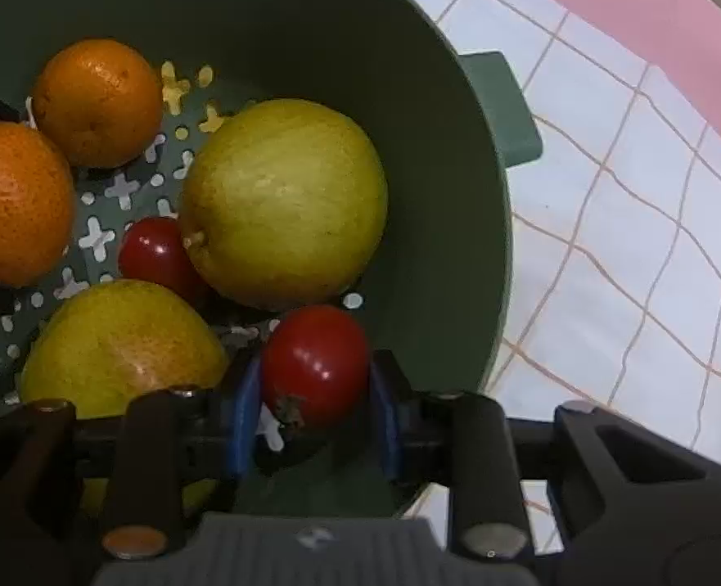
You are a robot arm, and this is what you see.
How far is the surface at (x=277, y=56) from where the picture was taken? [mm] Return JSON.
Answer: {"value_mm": 196}
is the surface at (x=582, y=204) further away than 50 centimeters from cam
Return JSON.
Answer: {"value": false}
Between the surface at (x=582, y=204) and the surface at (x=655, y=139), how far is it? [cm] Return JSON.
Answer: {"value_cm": 6.3}
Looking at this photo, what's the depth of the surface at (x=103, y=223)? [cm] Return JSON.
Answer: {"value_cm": 20.5}
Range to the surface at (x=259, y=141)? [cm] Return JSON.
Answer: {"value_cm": 16.0}
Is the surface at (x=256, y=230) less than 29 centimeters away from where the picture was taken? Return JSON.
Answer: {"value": true}
